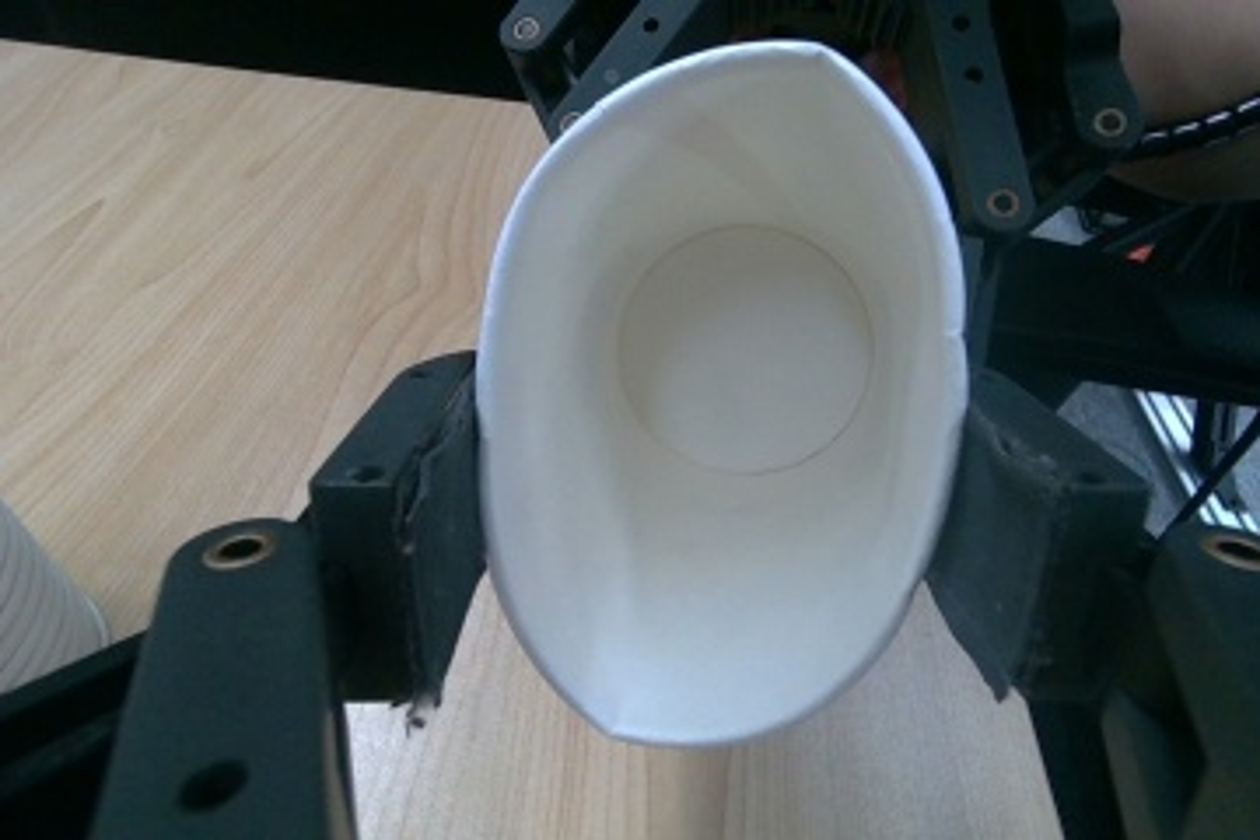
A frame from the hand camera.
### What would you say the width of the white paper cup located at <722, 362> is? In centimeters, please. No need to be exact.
6

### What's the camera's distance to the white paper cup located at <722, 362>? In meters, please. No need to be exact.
0.13

